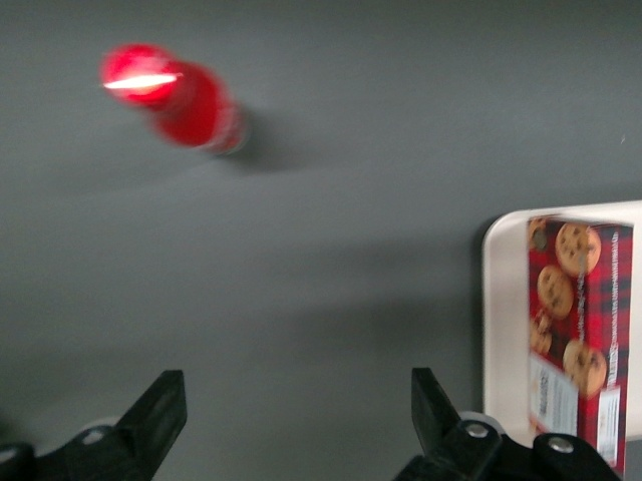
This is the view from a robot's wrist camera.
Input: How far does the spot at pixel (333, 219) lie from the point of view of this shot?
Output: About 361 millimetres.
Input: How far does the spot at pixel (6, 279) lie from the point of view of this shot?
Output: About 338 millimetres.
Input: How far does the spot at pixel (93, 463) lie from the point of view of this shot?
Output: About 94 millimetres.
